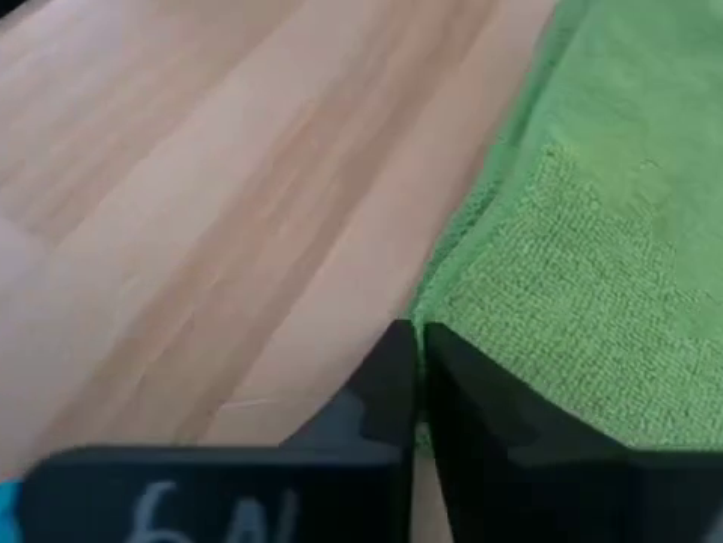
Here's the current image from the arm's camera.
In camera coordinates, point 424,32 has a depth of 13.7 centimeters.
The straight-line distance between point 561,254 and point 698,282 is 4.3 centimeters.
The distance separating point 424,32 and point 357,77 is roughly 2.8 centimeters.
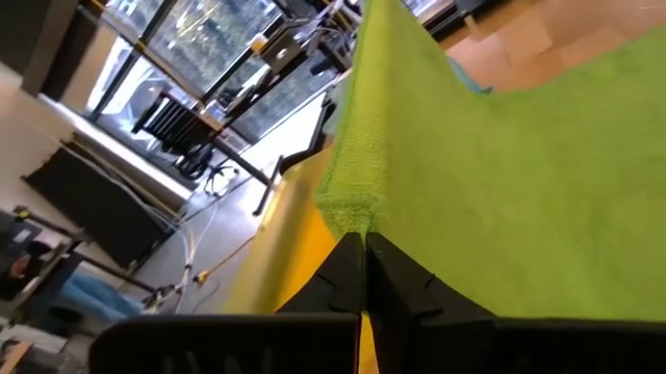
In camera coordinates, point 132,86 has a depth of 382.7 centimeters.
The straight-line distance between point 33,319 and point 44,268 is 43.8 centimeters.
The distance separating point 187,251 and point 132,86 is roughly 200.3 centimeters.
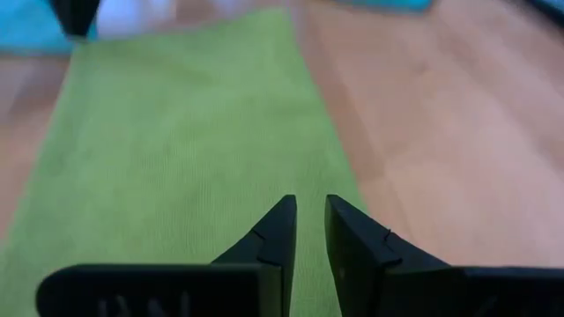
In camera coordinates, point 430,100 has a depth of 20.1 centimeters.
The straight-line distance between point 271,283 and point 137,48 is 30.0 centimeters.
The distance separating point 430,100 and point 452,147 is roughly 4.2 centimeters.
